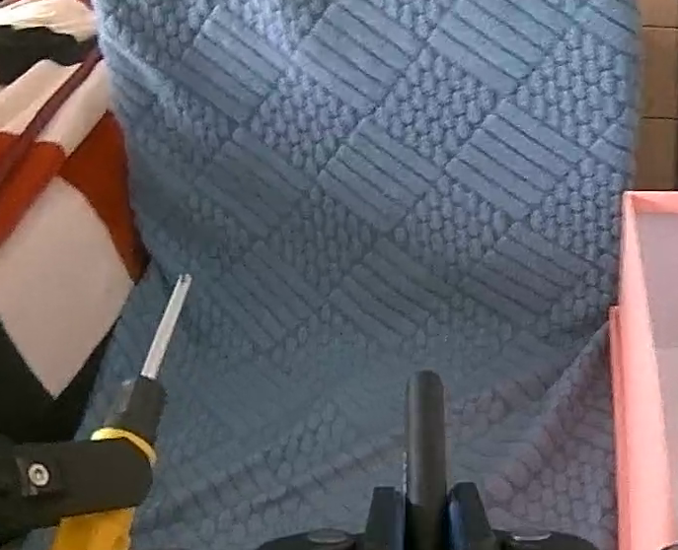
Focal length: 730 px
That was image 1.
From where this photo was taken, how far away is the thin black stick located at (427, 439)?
13.0 cm
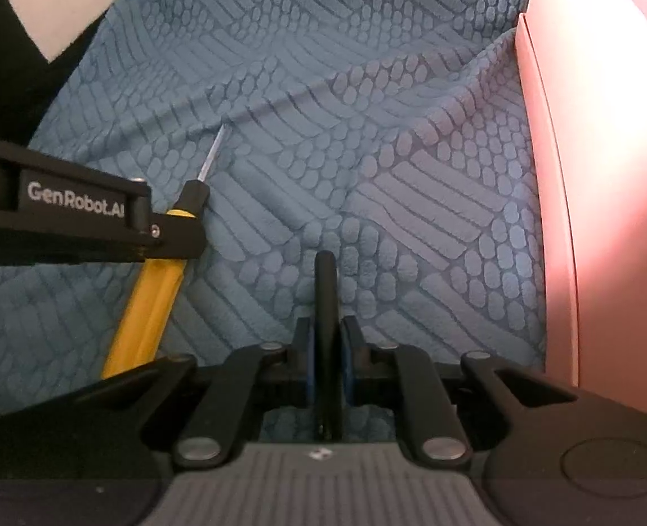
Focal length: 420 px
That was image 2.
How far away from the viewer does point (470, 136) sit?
22.1 cm
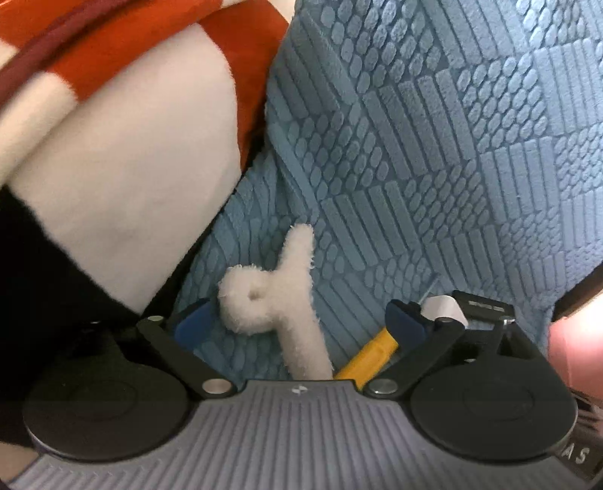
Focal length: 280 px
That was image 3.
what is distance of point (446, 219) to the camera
20.1 cm
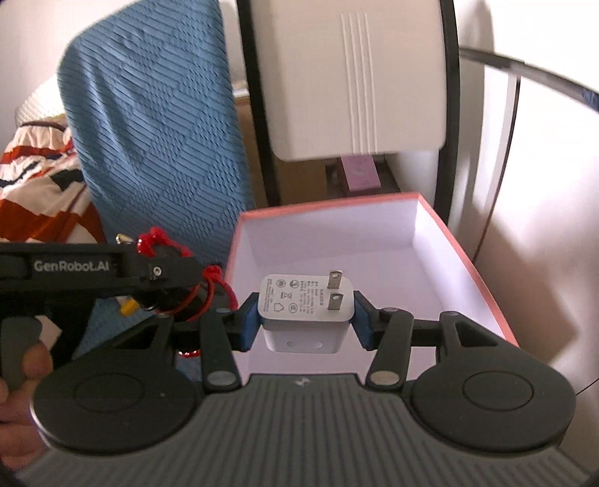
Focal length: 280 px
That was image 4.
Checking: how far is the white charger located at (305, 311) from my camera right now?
11.2 cm
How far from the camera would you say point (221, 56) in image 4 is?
32.6 cm
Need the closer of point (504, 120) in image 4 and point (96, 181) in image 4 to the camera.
point (504, 120) in image 4
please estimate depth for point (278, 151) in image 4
40.6 cm
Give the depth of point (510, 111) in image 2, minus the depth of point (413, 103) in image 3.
8.1 cm
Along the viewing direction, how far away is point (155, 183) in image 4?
43.0 cm
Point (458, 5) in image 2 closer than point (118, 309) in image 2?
no
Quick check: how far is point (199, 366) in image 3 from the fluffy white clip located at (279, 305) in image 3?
9.4 cm
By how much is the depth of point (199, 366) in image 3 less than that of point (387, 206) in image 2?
13.7 cm
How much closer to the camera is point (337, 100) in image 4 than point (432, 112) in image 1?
7.6 cm
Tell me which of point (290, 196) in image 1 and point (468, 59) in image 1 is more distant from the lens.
point (290, 196) in image 1
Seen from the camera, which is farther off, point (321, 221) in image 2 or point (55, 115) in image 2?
point (55, 115) in image 2
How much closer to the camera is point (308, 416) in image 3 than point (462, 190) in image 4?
41.0 cm
